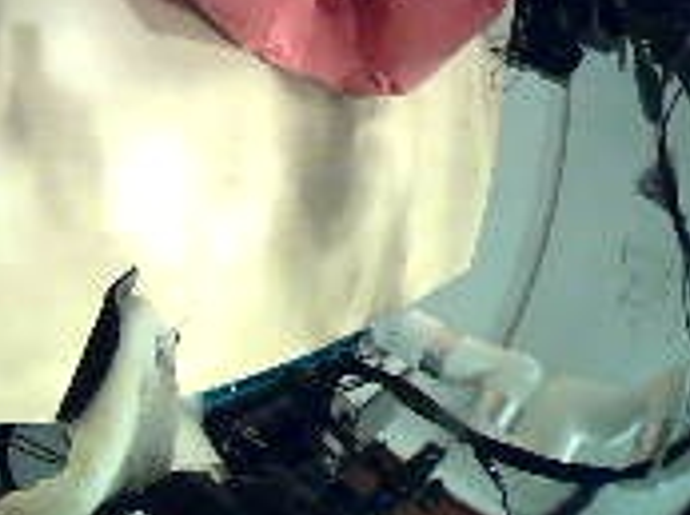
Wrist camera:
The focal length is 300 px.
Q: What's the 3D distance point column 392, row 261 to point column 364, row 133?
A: Looks like 22 cm.
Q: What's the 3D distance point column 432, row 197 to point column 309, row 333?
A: Looks like 30 cm.
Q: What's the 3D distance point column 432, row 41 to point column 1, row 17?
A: Looks like 36 cm.
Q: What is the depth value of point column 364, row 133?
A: 33 cm from the camera.
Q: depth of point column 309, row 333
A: 40 cm.
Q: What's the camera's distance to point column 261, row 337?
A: I'd say 33 cm.
